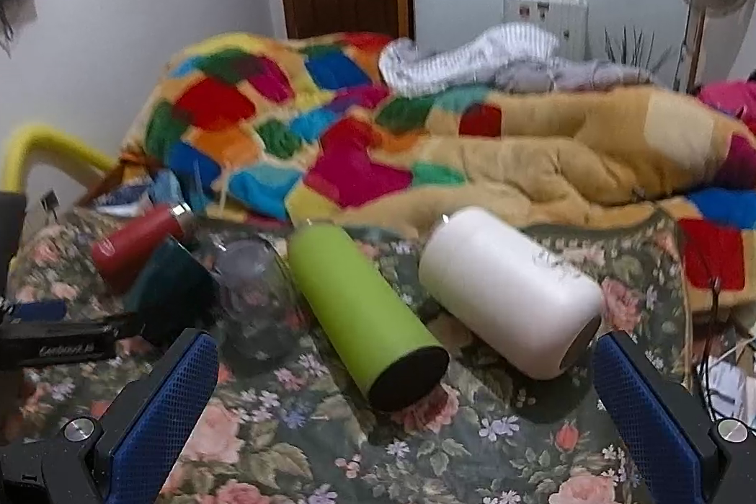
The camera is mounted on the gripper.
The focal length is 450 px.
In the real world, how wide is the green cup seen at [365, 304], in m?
0.062 meters.
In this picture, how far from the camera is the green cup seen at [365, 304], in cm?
31.0 centimeters.
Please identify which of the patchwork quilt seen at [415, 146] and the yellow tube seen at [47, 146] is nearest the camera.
The patchwork quilt.
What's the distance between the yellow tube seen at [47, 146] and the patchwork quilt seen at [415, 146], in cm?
123.8 centimeters.
